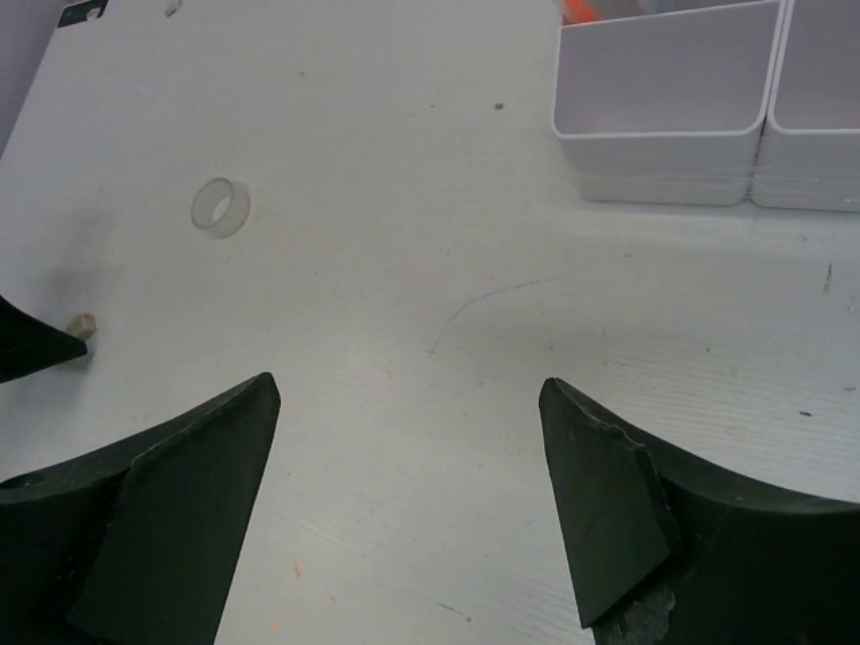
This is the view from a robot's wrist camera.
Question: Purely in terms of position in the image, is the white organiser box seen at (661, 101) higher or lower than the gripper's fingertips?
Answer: higher

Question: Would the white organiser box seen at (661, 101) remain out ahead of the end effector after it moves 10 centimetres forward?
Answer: yes

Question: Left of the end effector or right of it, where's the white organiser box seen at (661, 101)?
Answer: right

